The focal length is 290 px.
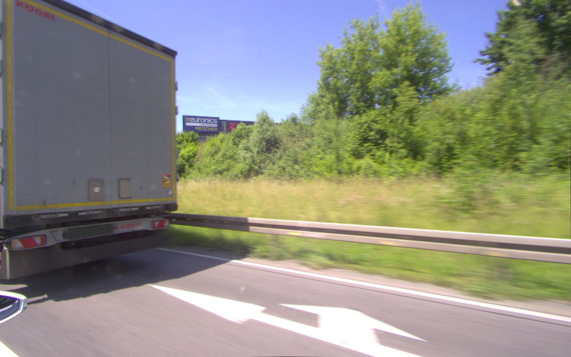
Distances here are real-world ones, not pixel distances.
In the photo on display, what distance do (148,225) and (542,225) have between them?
7.93 meters

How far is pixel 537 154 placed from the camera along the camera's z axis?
1295cm

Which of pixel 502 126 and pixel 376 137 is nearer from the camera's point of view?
pixel 502 126

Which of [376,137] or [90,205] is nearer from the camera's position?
[90,205]

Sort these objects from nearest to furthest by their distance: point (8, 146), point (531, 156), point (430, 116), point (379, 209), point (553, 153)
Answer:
1. point (8, 146)
2. point (379, 209)
3. point (553, 153)
4. point (531, 156)
5. point (430, 116)

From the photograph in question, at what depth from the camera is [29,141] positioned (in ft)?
11.3

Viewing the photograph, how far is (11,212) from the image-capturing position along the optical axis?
10.9 feet

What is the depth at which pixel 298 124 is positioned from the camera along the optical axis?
3391 cm

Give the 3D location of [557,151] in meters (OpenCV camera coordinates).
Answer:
(11.96, -1.38, 12.87)

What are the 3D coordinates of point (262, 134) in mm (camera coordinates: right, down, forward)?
(-2170, -4344, 26630)

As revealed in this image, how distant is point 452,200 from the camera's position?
751cm

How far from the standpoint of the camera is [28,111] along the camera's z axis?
3451 mm

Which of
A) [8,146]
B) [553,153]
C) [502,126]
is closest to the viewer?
[8,146]

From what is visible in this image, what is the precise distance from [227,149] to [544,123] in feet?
83.2

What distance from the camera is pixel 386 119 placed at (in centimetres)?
2066

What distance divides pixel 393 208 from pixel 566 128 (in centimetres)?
1085

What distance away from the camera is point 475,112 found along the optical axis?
17.5 m

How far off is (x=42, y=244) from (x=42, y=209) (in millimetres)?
422

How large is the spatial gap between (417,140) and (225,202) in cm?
1282

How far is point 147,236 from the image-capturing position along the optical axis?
489 centimetres

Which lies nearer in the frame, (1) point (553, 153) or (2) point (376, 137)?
(1) point (553, 153)

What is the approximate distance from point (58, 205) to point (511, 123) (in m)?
16.9

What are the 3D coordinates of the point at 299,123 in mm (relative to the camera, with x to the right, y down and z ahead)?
(1358, -5598, 28157)
